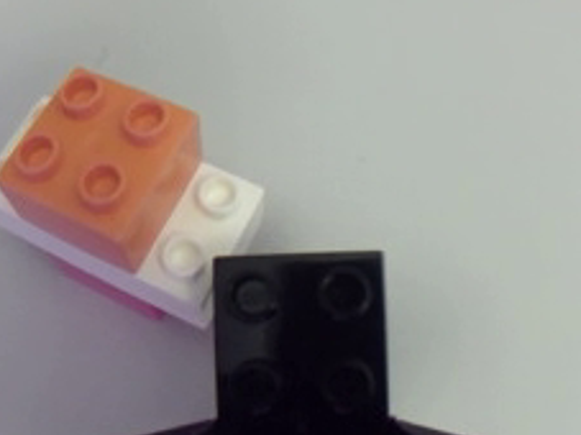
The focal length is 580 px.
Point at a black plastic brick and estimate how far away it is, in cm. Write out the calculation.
Pixel: (305, 418)
Endpoints: (218, 420), (387, 415)
Size in pixels = √((387 − 218)² + (420 − 415)²) = 169 px
Physical size ≈ 2.9 cm
Distance = focal length × physical size / size in pixels = 580 × 2.9 / 169 = 10.0 cm
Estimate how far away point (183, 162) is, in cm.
11.7
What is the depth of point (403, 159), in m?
0.181
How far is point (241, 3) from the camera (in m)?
0.196
